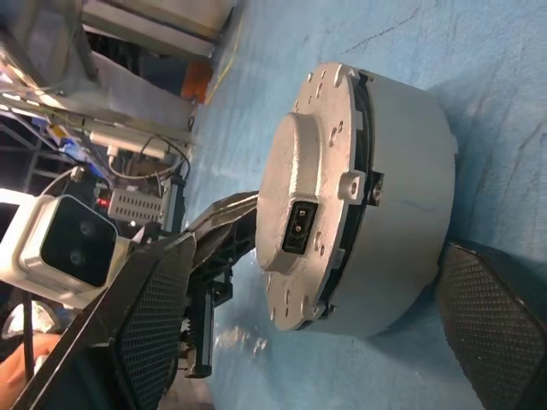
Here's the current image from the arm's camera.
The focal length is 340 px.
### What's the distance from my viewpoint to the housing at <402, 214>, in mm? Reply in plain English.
The housing at <402, 214> sits 85 mm from the camera.

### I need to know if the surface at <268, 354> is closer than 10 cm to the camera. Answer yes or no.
No

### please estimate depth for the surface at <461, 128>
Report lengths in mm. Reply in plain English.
The surface at <461, 128> lies at roughly 112 mm from the camera.

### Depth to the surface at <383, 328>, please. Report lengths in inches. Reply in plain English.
The camera sees the surface at <383, 328> at a depth of 4.1 in.

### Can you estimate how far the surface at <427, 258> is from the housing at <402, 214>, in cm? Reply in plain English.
Going straight from the housing at <402, 214> to the surface at <427, 258> covers 1.5 cm.

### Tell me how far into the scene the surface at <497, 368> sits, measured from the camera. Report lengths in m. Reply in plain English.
Relative to the camera, the surface at <497, 368> sits at a depth of 0.068 m.

